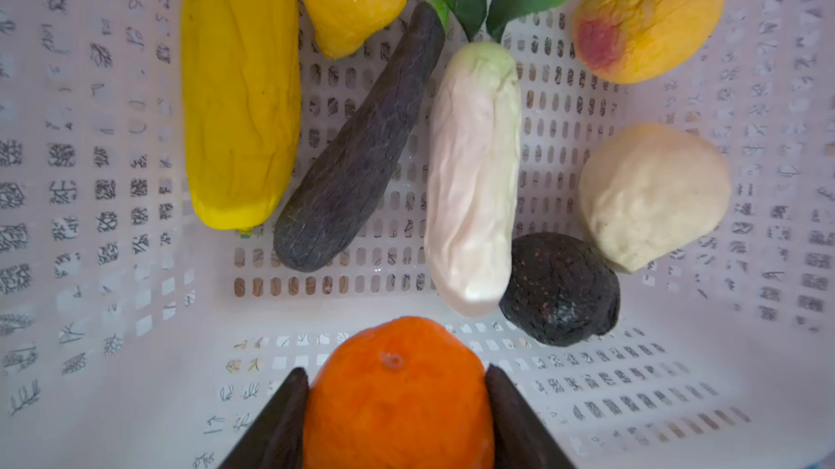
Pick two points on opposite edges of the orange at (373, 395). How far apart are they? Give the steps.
Actual size ~ 4.5 cm
Opposite edges: (309, 395), (487, 395)
Size in the image = 487 - 309 = 178 px
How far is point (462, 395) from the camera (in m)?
0.078
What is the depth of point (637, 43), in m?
0.164
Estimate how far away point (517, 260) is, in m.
0.180
